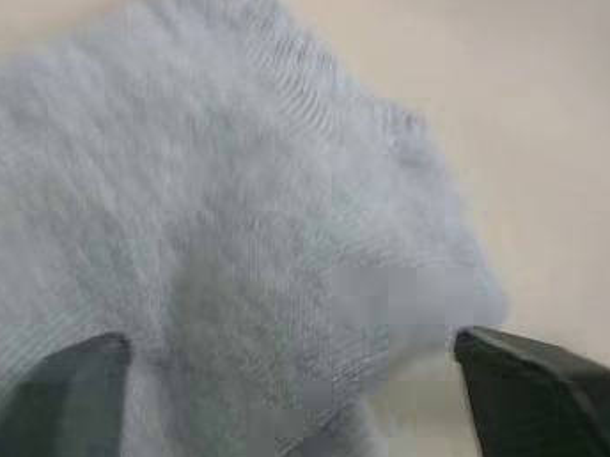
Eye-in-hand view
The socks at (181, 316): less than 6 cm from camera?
no
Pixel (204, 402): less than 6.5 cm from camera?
no
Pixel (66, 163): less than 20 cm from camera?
yes
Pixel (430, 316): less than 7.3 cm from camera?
no
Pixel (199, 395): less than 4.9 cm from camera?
no
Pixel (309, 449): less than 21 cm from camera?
yes
